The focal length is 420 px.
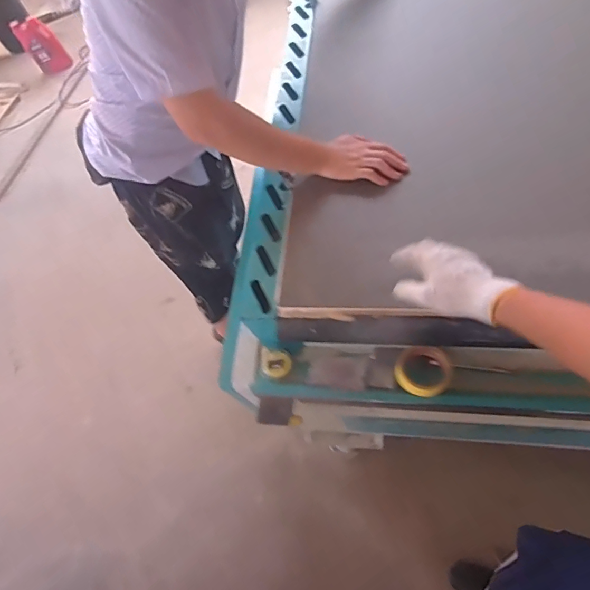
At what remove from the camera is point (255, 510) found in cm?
142.3

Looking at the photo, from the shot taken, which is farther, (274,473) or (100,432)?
(100,432)

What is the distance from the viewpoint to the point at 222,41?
2.614 feet

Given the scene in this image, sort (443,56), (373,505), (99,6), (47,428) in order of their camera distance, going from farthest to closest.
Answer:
(47,428) → (373,505) → (443,56) → (99,6)

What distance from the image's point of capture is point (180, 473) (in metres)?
1.498

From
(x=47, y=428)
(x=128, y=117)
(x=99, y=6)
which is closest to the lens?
(x=99, y=6)

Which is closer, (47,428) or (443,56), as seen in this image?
(443,56)

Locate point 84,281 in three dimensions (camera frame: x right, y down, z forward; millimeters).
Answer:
(-981, -65, 1967)

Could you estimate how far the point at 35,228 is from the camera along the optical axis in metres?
2.054

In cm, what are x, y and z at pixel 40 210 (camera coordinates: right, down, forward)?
(-125.7, -41.6, 209.1)

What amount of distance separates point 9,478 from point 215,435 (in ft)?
3.013

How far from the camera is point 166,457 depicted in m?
1.544

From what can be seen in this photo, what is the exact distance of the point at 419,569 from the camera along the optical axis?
1.208 m

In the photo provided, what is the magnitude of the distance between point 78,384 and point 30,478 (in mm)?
398

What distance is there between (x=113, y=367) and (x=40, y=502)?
0.575m

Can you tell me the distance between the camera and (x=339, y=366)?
819 mm

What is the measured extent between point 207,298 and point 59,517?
1.125m

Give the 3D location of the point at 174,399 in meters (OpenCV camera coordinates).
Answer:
(-0.463, 0.402, 1.630)

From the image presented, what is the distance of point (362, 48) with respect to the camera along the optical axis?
3.441 feet

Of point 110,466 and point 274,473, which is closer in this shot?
point 274,473

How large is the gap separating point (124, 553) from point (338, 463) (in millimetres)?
785

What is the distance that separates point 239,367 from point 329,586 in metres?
0.868

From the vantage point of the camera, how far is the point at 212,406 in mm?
1563
